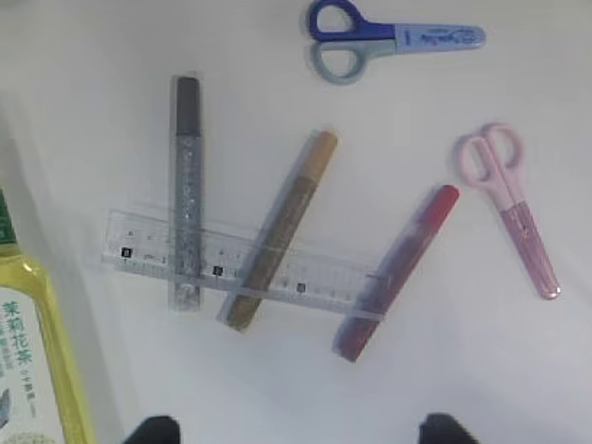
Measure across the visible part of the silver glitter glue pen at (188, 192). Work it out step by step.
Real size: about 13.0 cm
Edge pixels: (185, 310), (192, 79)
Size in the image = sqrt((192 - 185)^2 + (310 - 79)^2) = 231 px
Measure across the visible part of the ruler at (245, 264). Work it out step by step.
Real size: about 3.2 cm
Edge pixels: (240, 293), (251, 240)
Size in the image = sqrt((251 - 240)^2 + (293 - 240)^2) = 54 px
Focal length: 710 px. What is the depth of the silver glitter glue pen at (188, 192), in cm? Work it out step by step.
Distance from the camera = focal length * real size / size in the image = 710 * 13.0 / 231 = 40.0 cm
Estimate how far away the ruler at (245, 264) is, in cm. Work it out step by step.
Distance from the camera = focal length * real size / size in the image = 710 * 3.2 / 54 = 42.1 cm
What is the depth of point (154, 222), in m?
0.387
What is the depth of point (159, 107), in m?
0.403
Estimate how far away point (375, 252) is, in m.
0.443
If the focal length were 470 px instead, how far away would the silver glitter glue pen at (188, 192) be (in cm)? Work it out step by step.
Distance from the camera = focal length * real size / size in the image = 470 * 13.0 / 231 = 26.5 cm
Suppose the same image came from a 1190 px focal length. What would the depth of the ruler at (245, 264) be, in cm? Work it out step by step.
Distance from the camera = focal length * real size / size in the image = 1190 * 3.2 / 54 = 70.5 cm
